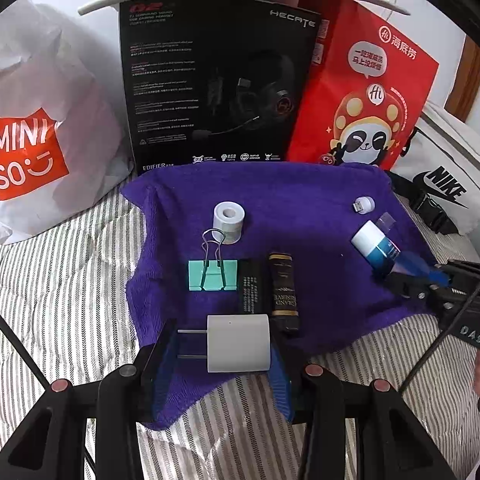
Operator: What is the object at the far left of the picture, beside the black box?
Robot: It is a white plastic bag with a red logo on it.
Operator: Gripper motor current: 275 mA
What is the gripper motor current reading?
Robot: The gripper motor current is 275 mA.
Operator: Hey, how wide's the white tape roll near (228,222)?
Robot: Approx. 2.7 cm.
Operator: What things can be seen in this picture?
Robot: There is a purple towel, a teal binder clip, a white roll, a white plug adapter, a dark tube with gold lettering, a black headset box, some bags and black robot grippers.
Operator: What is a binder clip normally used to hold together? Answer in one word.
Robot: Paper
